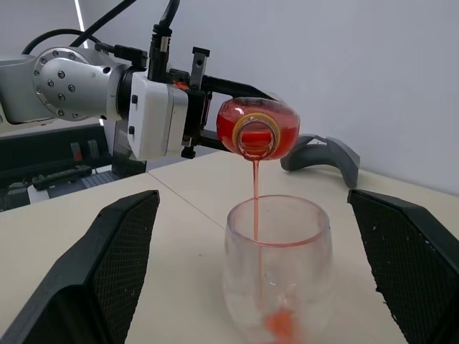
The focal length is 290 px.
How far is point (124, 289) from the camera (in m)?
0.07
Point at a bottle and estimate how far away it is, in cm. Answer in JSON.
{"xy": [257, 128], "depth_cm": 19.1}
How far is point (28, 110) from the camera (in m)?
0.24
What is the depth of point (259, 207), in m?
0.21
